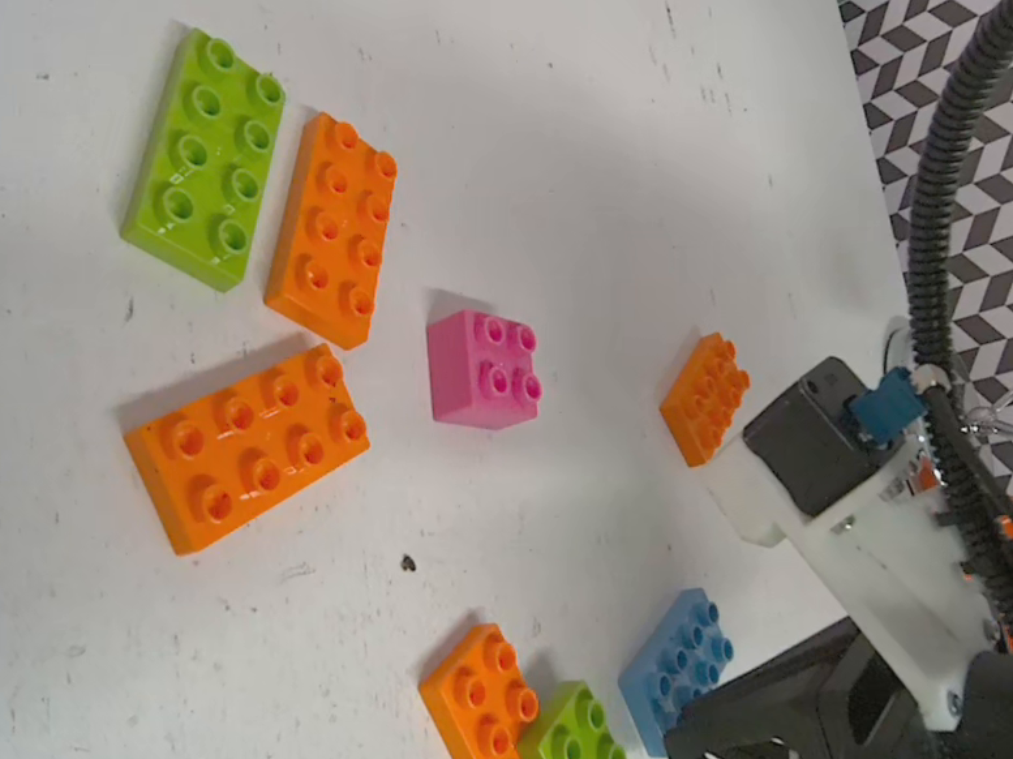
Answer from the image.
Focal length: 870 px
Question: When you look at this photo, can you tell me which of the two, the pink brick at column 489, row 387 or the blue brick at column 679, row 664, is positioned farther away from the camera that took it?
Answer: The blue brick is further away.

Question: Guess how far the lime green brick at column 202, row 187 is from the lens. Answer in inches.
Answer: I'd estimate 9.3 in.

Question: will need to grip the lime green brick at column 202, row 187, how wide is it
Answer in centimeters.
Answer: It's about 3.1 cm across.

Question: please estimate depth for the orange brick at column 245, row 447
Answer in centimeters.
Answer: Roughly 22.8 cm from the viewpoint.

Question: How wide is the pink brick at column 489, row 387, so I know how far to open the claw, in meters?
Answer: About 0.036 m.

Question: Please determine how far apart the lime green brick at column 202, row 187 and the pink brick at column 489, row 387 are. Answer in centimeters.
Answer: Around 10.6 cm.

